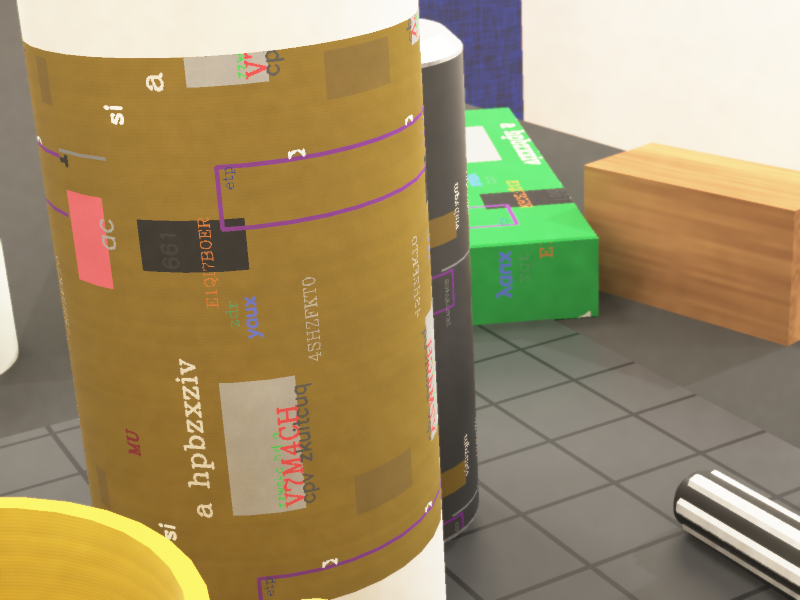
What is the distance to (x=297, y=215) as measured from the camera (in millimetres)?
248

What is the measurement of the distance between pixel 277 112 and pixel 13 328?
294 mm

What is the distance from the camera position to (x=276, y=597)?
273 mm

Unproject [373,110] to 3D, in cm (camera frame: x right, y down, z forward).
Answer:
(-0.5, -3.4, 25.1)

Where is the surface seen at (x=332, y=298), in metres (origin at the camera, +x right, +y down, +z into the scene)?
(-0.012, 0.000, 0.256)

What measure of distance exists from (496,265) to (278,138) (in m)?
0.269

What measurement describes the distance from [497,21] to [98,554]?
6.921 feet

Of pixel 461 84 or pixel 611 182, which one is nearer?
pixel 461 84

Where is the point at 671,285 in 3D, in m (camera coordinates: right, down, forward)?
(0.100, -0.005, 0.513)

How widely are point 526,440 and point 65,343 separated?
191 mm

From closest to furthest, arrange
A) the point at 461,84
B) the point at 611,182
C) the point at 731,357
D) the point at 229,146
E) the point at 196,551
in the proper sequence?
the point at 229,146 < the point at 196,551 < the point at 461,84 < the point at 731,357 < the point at 611,182

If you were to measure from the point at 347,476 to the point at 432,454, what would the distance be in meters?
0.029

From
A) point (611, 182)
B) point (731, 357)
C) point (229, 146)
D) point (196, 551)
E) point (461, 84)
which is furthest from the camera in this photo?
point (611, 182)

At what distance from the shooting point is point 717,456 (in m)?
0.408

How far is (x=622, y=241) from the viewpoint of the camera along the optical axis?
0.525 metres

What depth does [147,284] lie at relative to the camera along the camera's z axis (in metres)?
0.252

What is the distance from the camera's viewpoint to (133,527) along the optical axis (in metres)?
0.192

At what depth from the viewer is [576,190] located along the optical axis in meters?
0.666

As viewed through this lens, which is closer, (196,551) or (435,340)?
(196,551)

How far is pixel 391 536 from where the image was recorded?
0.282 meters

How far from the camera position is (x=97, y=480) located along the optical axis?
28.3 cm

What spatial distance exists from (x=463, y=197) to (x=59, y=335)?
0.237 metres

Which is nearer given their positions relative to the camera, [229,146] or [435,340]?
[229,146]
